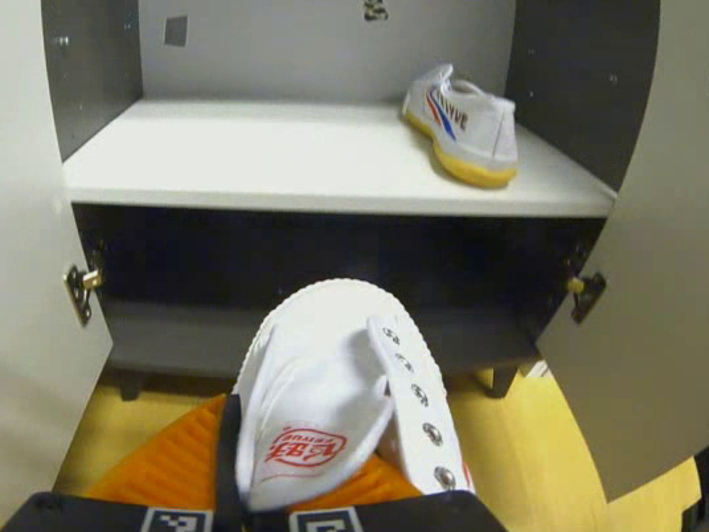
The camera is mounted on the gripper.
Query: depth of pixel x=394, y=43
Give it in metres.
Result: 0.456 metres
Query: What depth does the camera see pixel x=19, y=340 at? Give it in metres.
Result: 0.200 metres
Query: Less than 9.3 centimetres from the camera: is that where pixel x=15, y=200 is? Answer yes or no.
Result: no
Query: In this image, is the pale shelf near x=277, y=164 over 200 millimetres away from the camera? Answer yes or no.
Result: yes
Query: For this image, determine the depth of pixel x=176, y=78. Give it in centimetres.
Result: 43.5 centimetres
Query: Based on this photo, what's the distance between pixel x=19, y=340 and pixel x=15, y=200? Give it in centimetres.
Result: 10.2 centimetres
